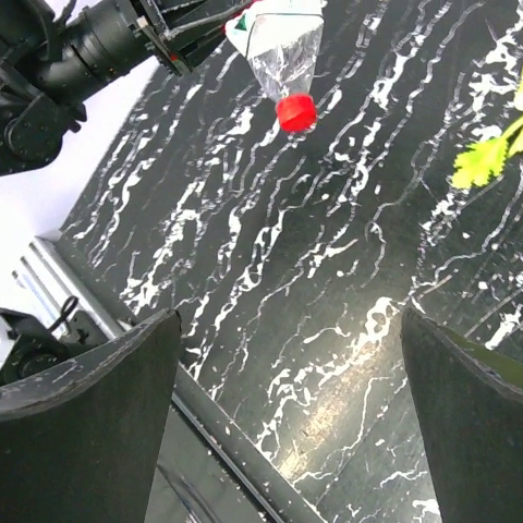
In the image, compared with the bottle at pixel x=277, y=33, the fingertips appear lower.
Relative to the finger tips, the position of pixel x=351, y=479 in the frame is lower.
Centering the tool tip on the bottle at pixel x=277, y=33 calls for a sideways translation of 0.5 inches left.
